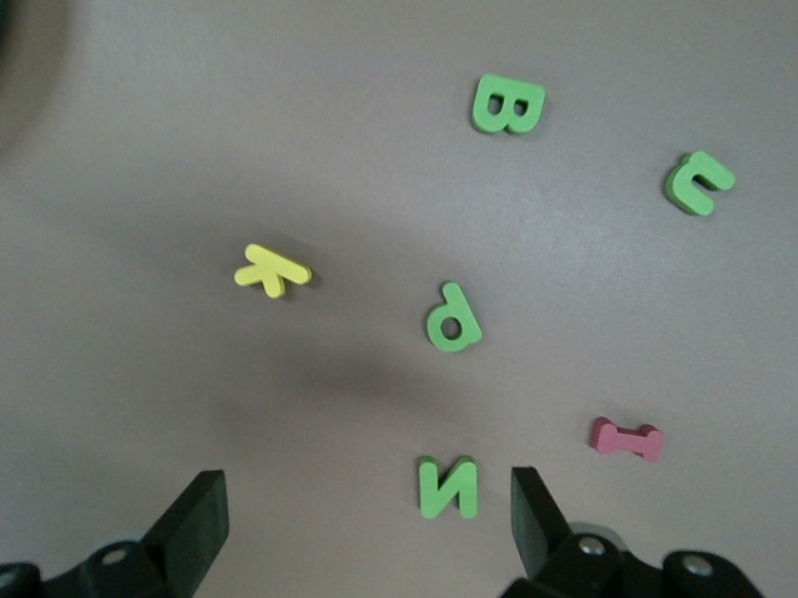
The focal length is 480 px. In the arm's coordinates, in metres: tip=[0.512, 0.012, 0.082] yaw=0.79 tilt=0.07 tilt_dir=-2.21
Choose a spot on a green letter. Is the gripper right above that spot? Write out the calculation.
Green letter: pixel (461, 480)
Spot straight below the gripper: (390, 395)
Error right in the picture ~ 0.037 m
Error up in the picture ~ -0.043 m
Picture right, in the arm's axes = (cos(yaw), sin(yaw)) = (cos(0.79), sin(0.79)) = (0.704, 0.710)
Picture up, in the arm's axes = (-sin(yaw), cos(yaw)) = (-0.710, 0.704)
Move = error right * picture right + error up * picture up = 0.037 * (0.704, 0.710) + (-0.043) * (-0.710, 0.704) = (0.057, -0.004) m
New position = tip + move = (0.512, 0.012) + (0.057, -0.004) = (0.569, 0.008) m
Length of the move = sqrt(0.057**2 + (-0.004)**2) = 0.057 m
Lined up (within 0.02 m)? 0.057 >= 0.02, so no
